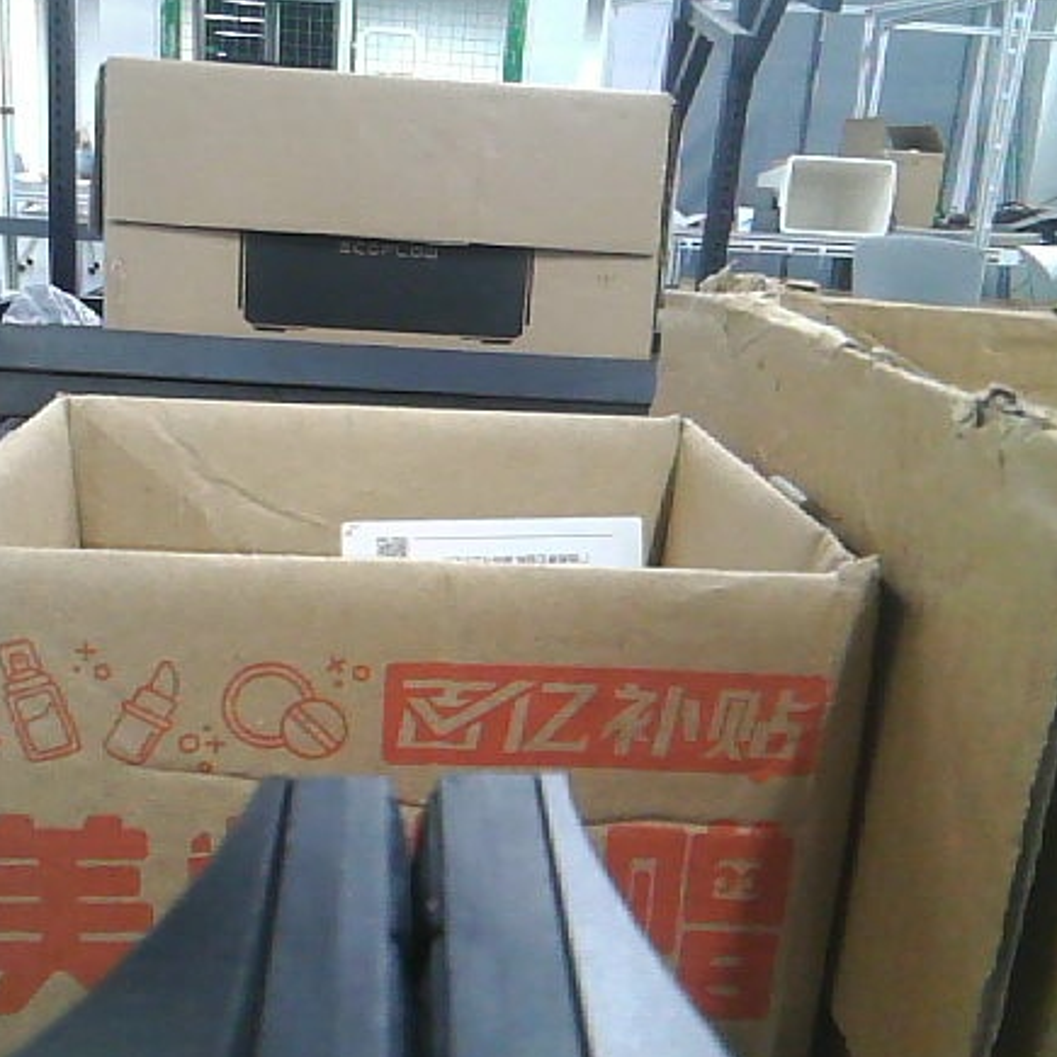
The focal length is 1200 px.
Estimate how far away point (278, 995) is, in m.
0.074
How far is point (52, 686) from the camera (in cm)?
23.8
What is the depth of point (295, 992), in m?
0.074
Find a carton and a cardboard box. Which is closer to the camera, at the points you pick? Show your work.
Carton: pixel (992, 450), depth ≈ 21.1 cm
Cardboard box: pixel (290, 202), depth ≈ 88.8 cm
Comparison: 21.1 < 88.8
Answer: carton
